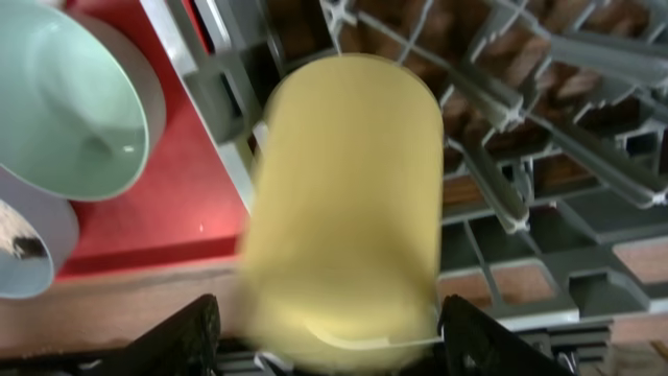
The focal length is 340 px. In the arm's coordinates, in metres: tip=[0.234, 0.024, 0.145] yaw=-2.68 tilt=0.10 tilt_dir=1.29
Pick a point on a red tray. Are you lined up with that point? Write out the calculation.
Red tray: pixel (170, 224)
Going straight down, the gripper lands at: (347, 131)
Gap right in the picture ≈ -0.146 m
Gap up in the picture ≈ -0.086 m
Picture right, in the arm's axes = (cos(yaw), sin(yaw)) = (cos(-2.68), sin(-2.68)) = (-0.895, -0.445)
Picture up, in the arm's axes = (-sin(yaw), cos(yaw)) = (0.445, -0.895)
Move = gap right · picture right + gap up · picture up = -0.146 · (-0.895, -0.445) + (-0.086) · (0.445, -0.895) = (0.092, 0.142) m
Target = tip + move = (0.234, 0.024) + (0.092, 0.142) = (0.326, 0.166) m
Length of the move = √(0.092² + 0.142²) = 0.169 m
Lined up (within 0.02 m)? 0.169 ≥ 0.02, so no
